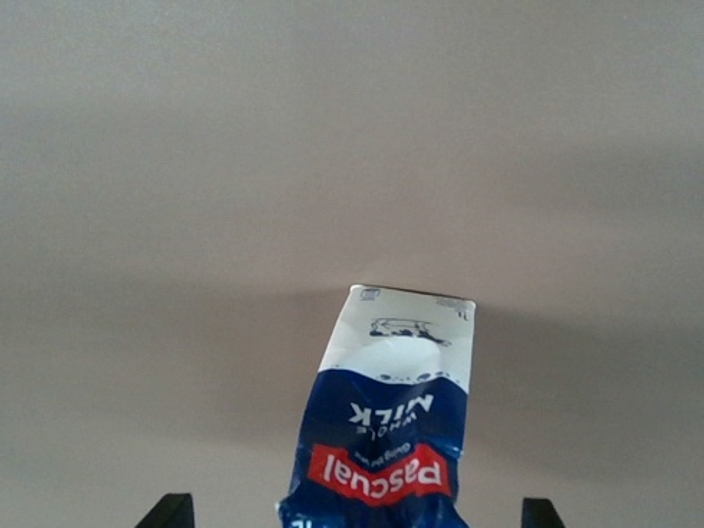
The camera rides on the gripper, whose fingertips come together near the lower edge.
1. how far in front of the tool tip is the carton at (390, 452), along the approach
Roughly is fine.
3 centimetres
